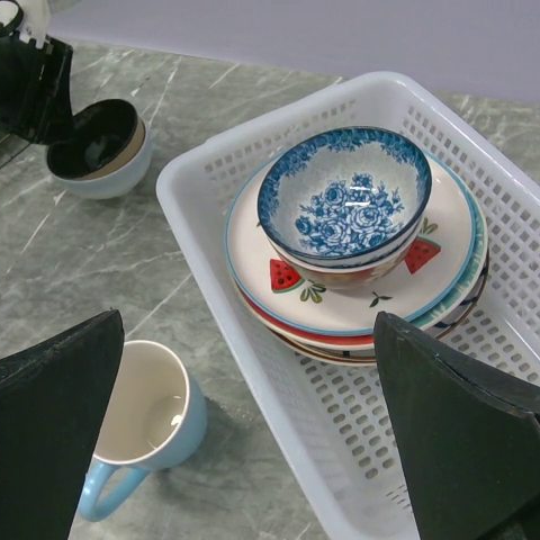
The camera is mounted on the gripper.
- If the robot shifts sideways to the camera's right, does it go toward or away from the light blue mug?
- Away from
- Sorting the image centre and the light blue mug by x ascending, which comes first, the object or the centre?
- The object
